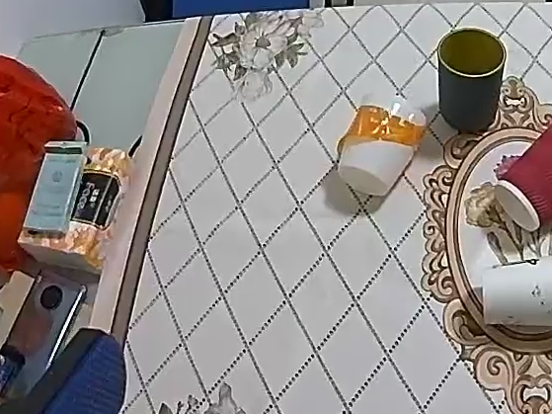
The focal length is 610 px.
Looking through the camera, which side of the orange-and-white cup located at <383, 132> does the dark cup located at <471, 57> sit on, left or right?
right
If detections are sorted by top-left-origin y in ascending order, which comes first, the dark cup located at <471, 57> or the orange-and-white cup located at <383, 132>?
the dark cup
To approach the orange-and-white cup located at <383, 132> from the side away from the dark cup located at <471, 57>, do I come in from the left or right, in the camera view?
left
